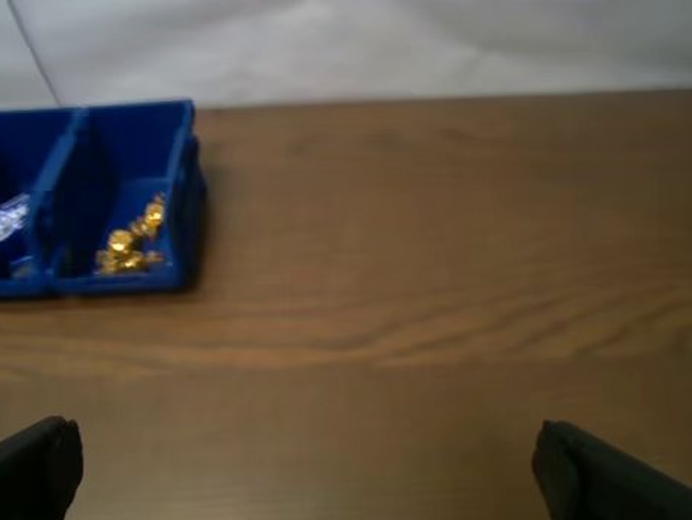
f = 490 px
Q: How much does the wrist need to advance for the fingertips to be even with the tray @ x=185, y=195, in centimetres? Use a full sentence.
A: The remaining forward travel before the fingers are even with the tray @ x=185, y=195 is 28.6 cm.
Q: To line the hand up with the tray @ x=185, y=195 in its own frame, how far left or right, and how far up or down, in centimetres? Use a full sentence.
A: The in-plane displacement from the gripper axis to the tray @ x=185, y=195 amounts to 10.5 cm left and 5.3 cm down.
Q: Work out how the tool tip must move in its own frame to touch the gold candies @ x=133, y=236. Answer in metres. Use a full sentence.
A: The fingertips will meet the gold candies @ x=133, y=236 after a gripper-frame move of 0.156 m left, 0.092 m down and 0.297 m forward.
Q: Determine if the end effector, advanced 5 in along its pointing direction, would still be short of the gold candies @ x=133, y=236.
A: Yes.
